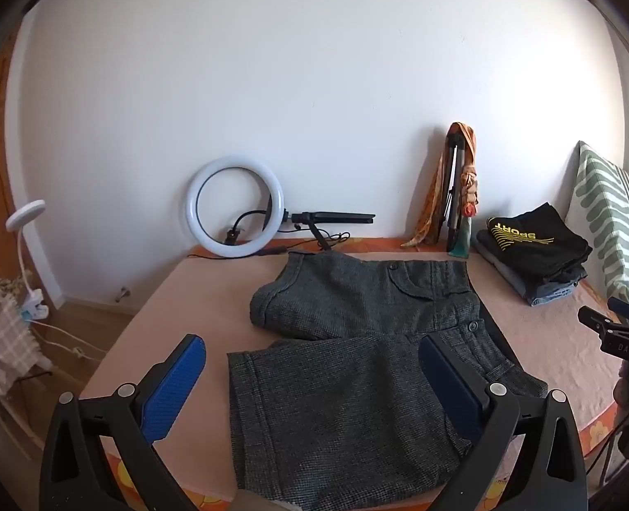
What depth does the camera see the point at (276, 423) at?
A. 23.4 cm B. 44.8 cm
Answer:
A
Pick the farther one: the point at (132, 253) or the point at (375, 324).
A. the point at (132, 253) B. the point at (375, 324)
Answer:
A
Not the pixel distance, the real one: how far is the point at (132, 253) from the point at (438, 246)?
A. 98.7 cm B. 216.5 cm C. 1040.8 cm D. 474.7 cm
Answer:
A
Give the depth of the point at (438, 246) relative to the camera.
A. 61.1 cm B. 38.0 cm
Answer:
A
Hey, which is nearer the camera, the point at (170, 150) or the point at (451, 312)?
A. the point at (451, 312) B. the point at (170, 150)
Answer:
A
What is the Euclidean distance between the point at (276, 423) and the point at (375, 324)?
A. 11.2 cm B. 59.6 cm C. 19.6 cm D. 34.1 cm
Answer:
C
